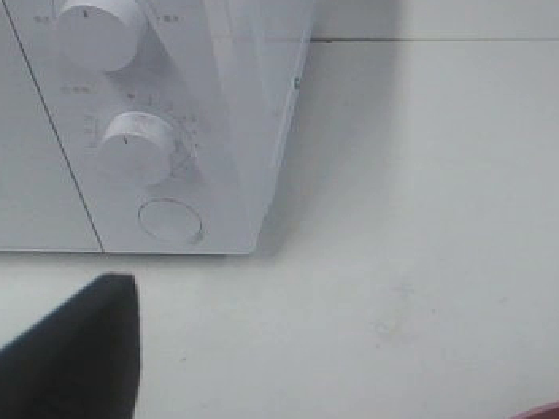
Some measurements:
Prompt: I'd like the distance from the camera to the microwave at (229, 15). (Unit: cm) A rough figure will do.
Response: 40 centimeters

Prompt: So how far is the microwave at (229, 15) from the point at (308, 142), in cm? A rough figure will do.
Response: 18 centimeters

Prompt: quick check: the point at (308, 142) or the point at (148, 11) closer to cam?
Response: the point at (148, 11)

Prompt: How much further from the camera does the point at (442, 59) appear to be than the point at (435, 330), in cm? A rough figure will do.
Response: 17 centimeters

